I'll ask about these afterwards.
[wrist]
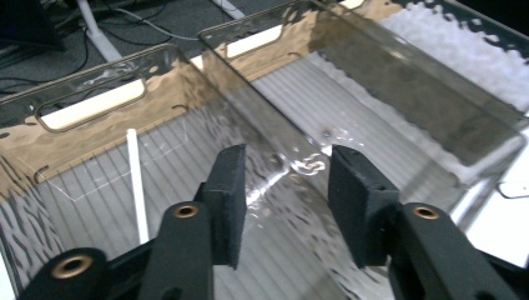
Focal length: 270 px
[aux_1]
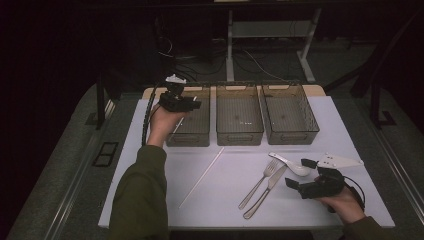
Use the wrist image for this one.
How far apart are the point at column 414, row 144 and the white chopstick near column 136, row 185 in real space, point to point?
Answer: 28.9 centimetres
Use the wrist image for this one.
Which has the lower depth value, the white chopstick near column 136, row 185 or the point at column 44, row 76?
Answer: the white chopstick near column 136, row 185
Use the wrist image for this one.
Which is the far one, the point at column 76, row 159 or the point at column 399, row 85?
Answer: the point at column 399, row 85
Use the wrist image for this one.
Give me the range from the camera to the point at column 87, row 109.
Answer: 22.6 centimetres
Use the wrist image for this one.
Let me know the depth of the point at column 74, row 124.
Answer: 22.7 centimetres
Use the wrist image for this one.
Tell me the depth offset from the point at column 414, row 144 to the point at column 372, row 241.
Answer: -22.6 centimetres
